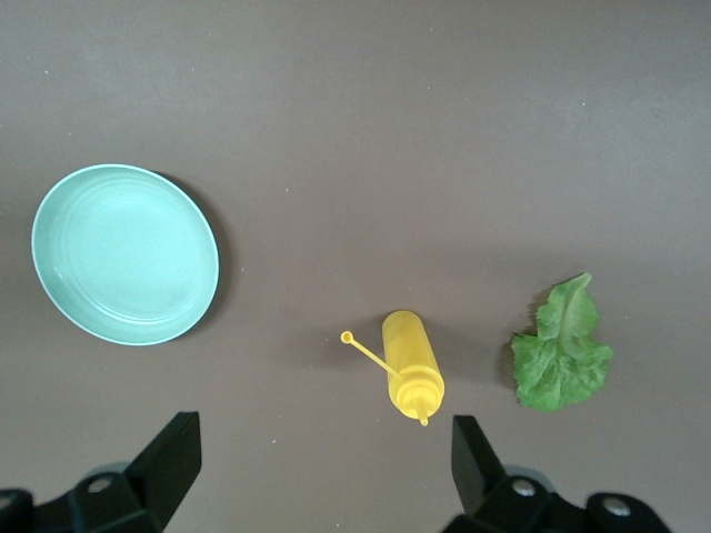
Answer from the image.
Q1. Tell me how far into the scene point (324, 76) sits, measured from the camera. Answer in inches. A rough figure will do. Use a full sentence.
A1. Point (324, 76) sits 17 inches from the camera.

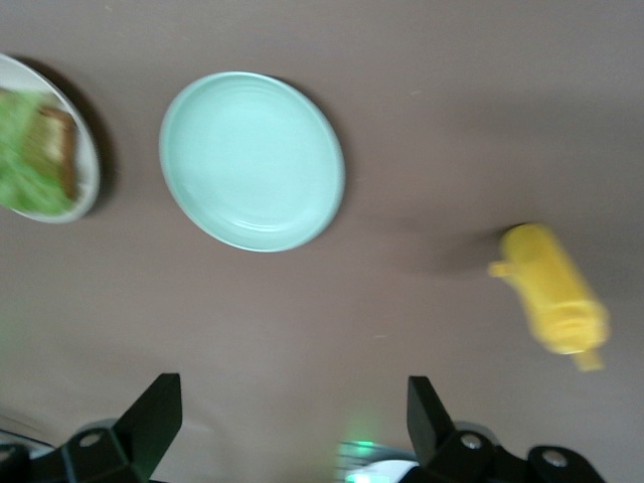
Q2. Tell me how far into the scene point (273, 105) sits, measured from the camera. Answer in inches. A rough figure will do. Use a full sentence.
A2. Point (273, 105) sits 16 inches from the camera.

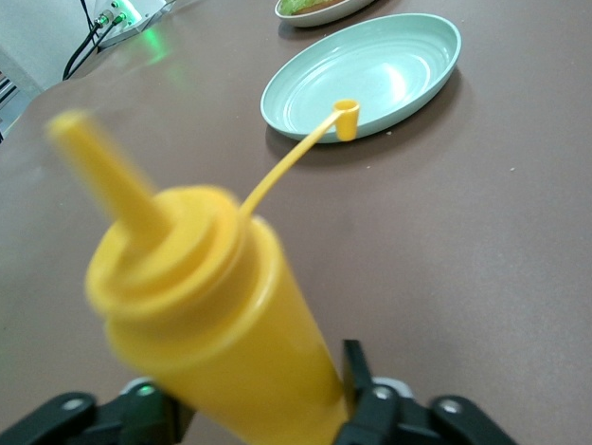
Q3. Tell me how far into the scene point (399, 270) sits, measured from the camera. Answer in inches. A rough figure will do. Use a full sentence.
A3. Point (399, 270) sits 9 inches from the camera.

